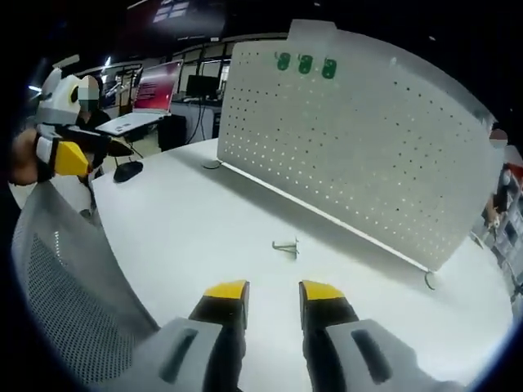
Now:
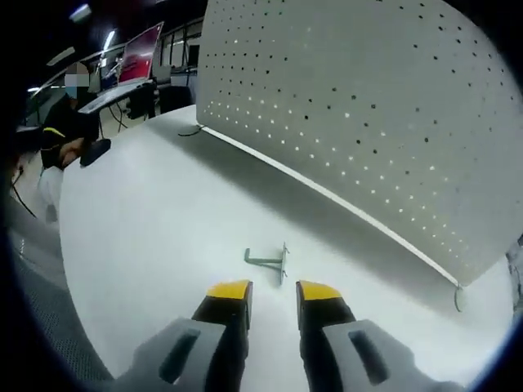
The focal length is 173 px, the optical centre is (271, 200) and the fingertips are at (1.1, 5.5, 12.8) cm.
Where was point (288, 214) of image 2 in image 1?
[295, 225]
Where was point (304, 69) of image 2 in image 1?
[305, 128]
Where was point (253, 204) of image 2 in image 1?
[271, 217]
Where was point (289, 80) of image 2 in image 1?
[293, 137]
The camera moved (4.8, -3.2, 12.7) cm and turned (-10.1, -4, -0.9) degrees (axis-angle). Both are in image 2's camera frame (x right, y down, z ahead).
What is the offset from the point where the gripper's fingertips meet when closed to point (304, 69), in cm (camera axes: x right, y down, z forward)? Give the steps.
Same point in image 1: (305, 128)
Lens distortion: too large to triangulate
Estimated depth ≈ 17.3 cm
Right of the camera ≈ 4.2 cm
Down from the camera ≈ -16.9 cm
From the fingertips = (right, down, depth) - fingertips = (4.2, -16.9, 17.3) - (1.1, 5.5, 12.8) = (3.1, -22.4, 4.5) cm
Between the fingers? no
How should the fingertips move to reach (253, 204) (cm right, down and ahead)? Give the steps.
Same point in image 1: (271, 217)
Lens distortion: small
With the camera's turn undone = (271, 217) rotated by (10.1, 4, 0.9) degrees = (283, 187)
Parallax in x = 283 - 253 = 30 px
Pixels from centre = 283 - 271 = 12 px
Depth = (focal length · move right - pixels from centre · move ahead) / parallax = (173 · 4.8 - 12 · 12.7) / 30 = (830.4 - 152.4) / 30 = 678 / 30 = 22.6 cm
Right of the camera = (x - centre x) · depth / focal length = (253 - 271) · 22.6 / 173 = -2.4 cm
Down from the camera = (y - centre y) · depth / focal length = (204 - 200) · 22.6 / 173 = 0.5 cm
From the fingertips = (right, down, depth) - fingertips = (-2.4, 0.5, 22.6) - (1.1, 5.5, 12.8) = (-3.5, -5.0, 9.8) cm
Between the fingers? no
